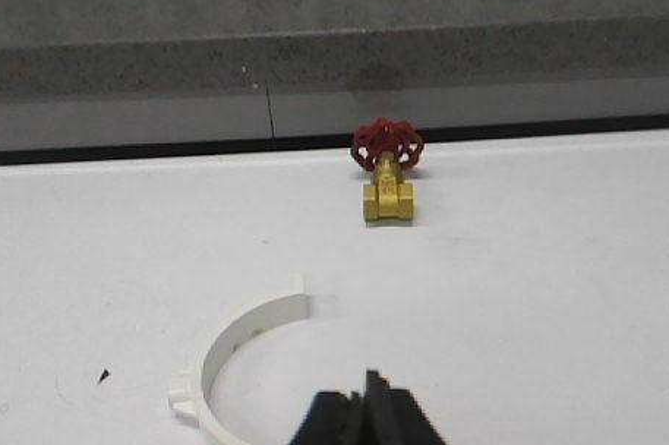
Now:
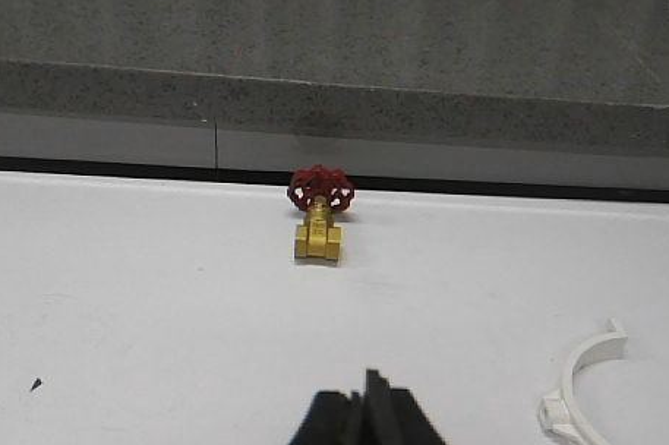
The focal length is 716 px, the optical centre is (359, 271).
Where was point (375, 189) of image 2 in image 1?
[447, 141]
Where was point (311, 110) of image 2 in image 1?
[367, 61]
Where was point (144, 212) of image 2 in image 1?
[202, 191]
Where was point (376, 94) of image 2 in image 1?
[438, 34]
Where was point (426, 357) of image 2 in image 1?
[523, 315]
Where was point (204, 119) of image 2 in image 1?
[254, 84]
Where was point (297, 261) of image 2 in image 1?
[368, 224]
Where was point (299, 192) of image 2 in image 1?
[363, 151]
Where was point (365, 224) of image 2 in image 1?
[439, 179]
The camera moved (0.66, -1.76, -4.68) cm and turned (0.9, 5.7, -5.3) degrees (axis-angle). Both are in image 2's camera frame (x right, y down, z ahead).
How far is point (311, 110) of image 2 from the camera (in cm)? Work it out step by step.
Same point in image 1: (367, 61)
Lens distortion: small
Corrected for the turn = (367, 61) rotated by (-0.9, -5.7, 5.3) degrees = (315, 71)
Parallax in y = 71 − 110 = -39 px
Pixels from centre = 71 − 271 = -200 px
Depth = (focal length × move down − pixels from centre × move ahead) ÷ parallax = (716 × (-1.76) − (-200) × (-4.68)) ÷ (-39) = (-1260.16 − 936) ÷ (-39) = -2196.16 ÷ (-39) = 56.3 cm
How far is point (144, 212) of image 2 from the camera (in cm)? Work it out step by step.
Same point in image 1: (202, 191)
Lens distortion: small
Corrected for the turn = (202, 191) rotated by (-0.9, -5.7, 5.3) degrees = (134, 183)
Parallax in y = 183 − 212 = -29 px
Pixels from centre = 183 − 271 = -88 px
Depth = (focal length × move down − pixels from centre × move ahead) ÷ parallax = (716 × (-1.76) − (-88) × (-4.68)) ÷ (-29) = (-1260.16 − 411.84) ÷ (-29) = -1672 ÷ (-29) = 57.7 cm
